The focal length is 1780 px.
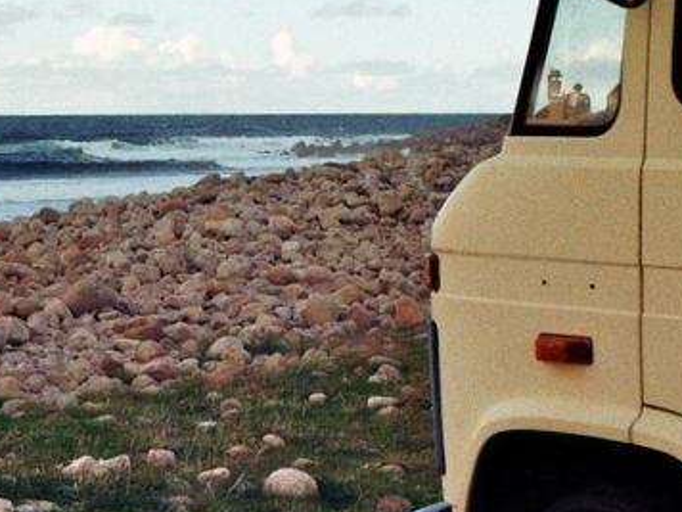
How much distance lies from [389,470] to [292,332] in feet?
14.5

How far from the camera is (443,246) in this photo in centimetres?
531

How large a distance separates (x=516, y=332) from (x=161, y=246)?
551 inches

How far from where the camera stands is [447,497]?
5515 mm

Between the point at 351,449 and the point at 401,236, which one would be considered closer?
the point at 351,449

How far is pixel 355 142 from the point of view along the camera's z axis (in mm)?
73244

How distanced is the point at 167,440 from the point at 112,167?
161 feet

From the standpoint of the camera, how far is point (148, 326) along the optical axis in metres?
14.0

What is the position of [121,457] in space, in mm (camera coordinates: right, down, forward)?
(-1167, 1072, 9422)

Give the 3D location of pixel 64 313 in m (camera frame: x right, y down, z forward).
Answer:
(-2.35, 0.49, 14.95)

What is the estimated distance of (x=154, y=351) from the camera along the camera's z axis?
13200 mm

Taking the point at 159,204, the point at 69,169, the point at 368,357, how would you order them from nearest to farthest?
the point at 368,357, the point at 159,204, the point at 69,169

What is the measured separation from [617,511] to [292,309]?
32.4 feet

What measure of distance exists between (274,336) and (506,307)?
8.56m

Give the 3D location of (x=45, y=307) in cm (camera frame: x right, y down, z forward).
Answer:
(-252, 44, 1503)

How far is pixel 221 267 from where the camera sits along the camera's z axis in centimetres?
1706

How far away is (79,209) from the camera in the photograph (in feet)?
80.5

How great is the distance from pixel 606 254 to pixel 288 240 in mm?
14393

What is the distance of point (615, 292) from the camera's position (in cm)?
486

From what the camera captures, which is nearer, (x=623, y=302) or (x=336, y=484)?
(x=623, y=302)

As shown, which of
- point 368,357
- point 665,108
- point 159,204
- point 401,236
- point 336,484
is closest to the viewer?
point 665,108

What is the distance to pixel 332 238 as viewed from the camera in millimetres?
19411

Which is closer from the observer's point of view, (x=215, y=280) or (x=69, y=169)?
(x=215, y=280)
